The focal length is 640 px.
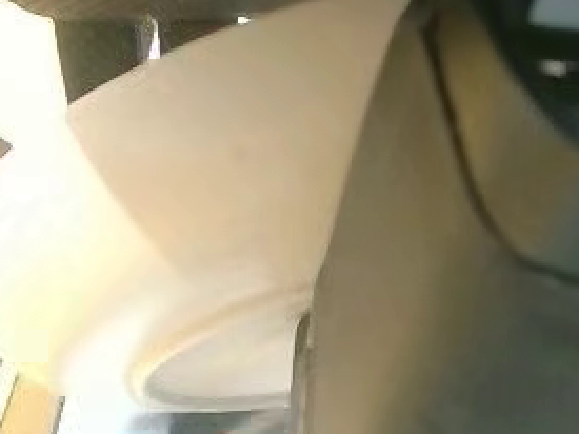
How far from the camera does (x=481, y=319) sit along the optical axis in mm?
61

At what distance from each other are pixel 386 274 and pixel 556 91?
0.083ft

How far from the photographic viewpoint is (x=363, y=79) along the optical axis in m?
0.068

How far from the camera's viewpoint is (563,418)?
0.220 feet

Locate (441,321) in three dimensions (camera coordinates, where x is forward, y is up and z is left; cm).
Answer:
(6.3, -1.0, -1.4)

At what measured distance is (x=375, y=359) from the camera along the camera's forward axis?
72mm

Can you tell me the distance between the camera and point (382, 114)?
0.065 m

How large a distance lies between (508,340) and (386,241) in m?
0.015

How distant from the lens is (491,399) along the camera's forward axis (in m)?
0.067

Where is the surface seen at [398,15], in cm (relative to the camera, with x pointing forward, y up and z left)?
(6.4, 2.0, -1.1)

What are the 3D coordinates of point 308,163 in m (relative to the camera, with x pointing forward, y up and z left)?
(0.073, 0.006, -0.002)

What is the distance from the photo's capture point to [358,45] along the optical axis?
0.066 metres

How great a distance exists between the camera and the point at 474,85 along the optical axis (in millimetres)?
53

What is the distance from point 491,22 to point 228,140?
3.2cm

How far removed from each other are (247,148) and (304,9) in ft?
0.055

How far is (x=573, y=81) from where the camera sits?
0.053 metres
